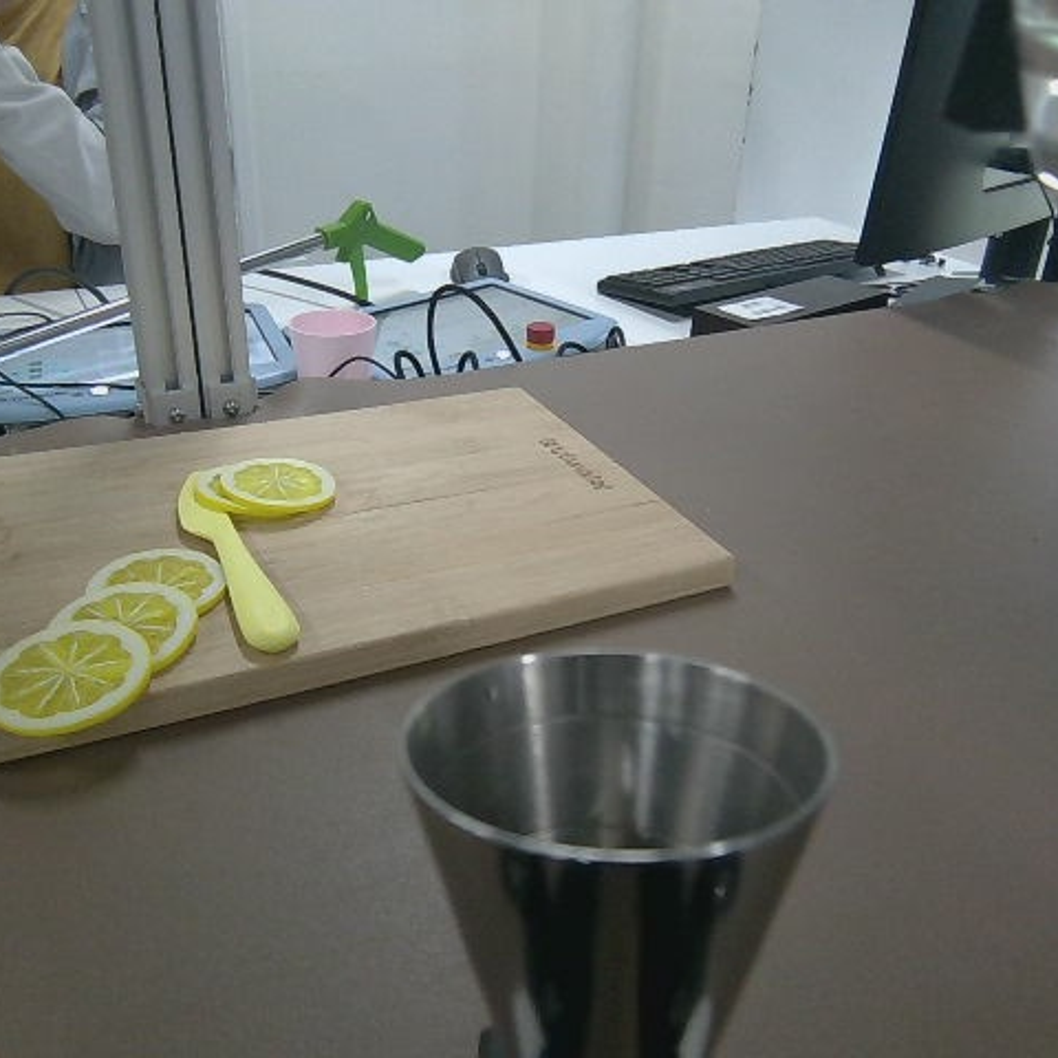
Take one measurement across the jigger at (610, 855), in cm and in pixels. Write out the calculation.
Actual size ~ 3.8 cm
Edges: (435, 855), (799, 855)
Size in the image = 799 - 435 = 364 px
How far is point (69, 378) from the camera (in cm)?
89.7
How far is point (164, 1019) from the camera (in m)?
0.284
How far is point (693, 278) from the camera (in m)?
1.274
